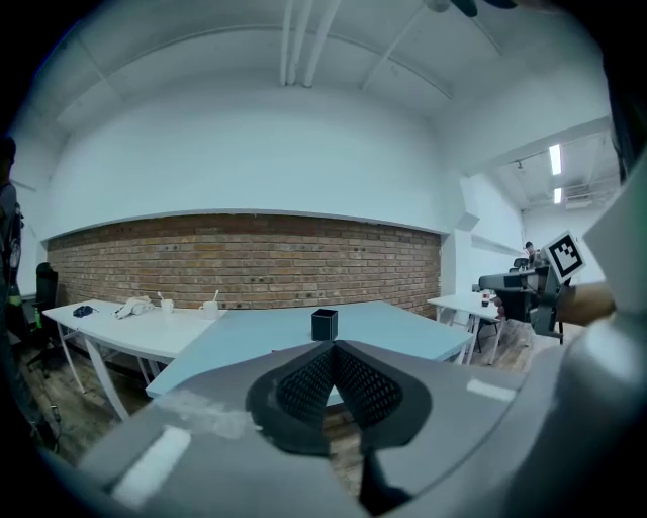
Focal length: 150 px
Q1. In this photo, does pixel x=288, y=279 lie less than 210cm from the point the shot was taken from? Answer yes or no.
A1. yes

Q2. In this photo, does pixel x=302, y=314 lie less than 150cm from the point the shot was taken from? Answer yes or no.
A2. yes

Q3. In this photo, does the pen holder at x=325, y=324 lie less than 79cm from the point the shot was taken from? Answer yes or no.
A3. yes

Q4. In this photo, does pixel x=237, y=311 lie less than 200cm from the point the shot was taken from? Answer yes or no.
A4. yes

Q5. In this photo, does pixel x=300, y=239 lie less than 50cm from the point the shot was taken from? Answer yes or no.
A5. no

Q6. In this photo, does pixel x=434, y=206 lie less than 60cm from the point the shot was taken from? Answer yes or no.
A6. no

